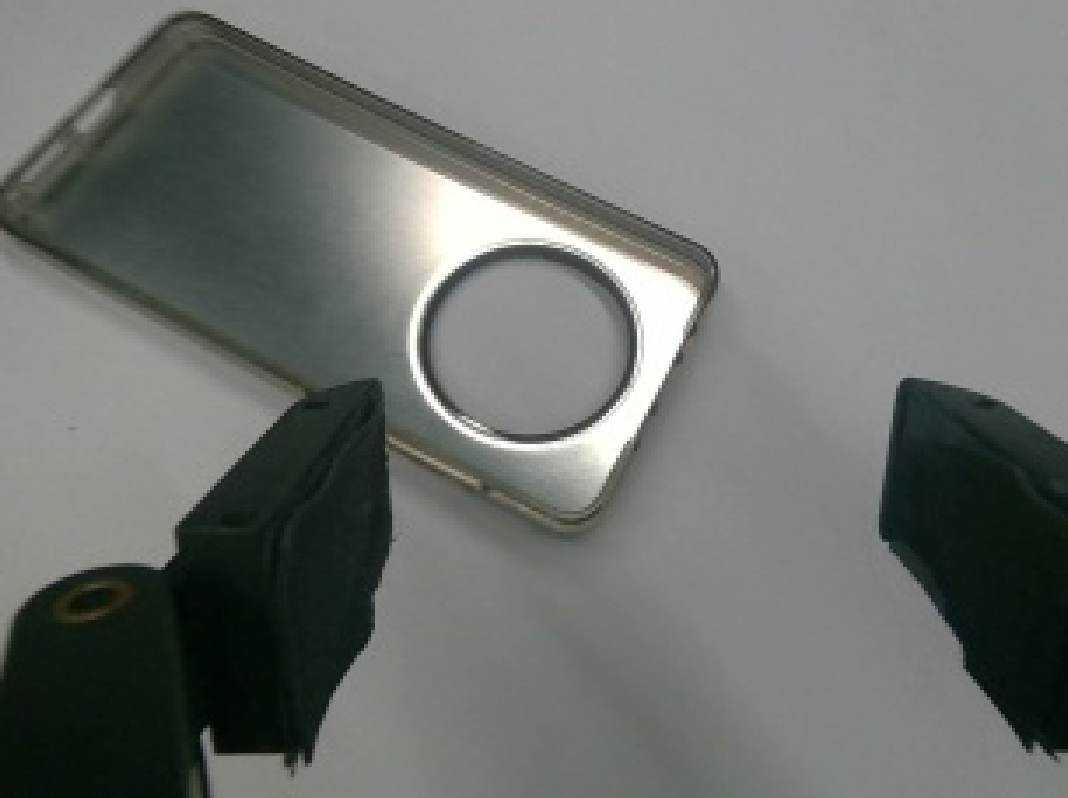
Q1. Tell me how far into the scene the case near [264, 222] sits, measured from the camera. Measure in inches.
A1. Around 7.7 in.

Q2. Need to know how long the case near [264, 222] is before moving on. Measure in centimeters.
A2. I'd put the case near [264, 222] at 17.2 cm.

